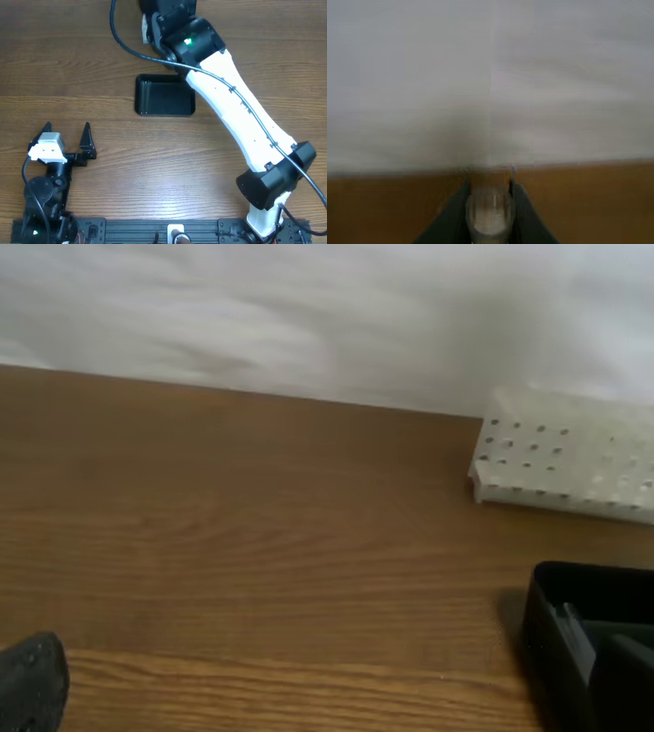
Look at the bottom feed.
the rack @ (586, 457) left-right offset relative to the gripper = 8.5 inches right.
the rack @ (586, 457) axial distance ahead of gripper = 14.0 inches.
